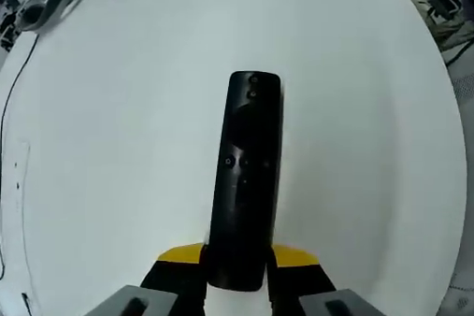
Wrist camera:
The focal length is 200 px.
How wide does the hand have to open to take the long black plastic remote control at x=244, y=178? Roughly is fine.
Just about 4 centimetres.
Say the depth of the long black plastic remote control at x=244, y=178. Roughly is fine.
It's 11 centimetres away.
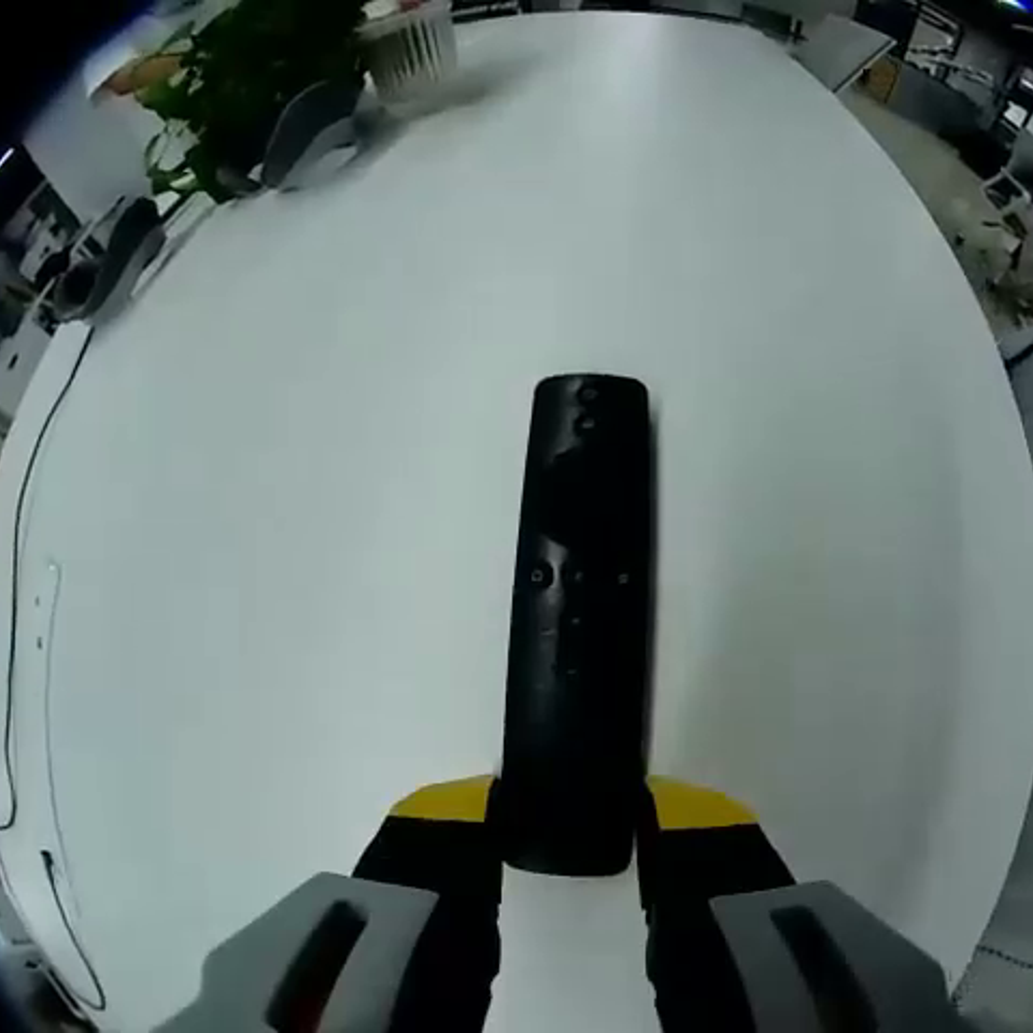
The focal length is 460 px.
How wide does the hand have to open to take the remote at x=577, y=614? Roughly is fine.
Just about 4 centimetres.
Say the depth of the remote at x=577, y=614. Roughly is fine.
It's 11 centimetres away.
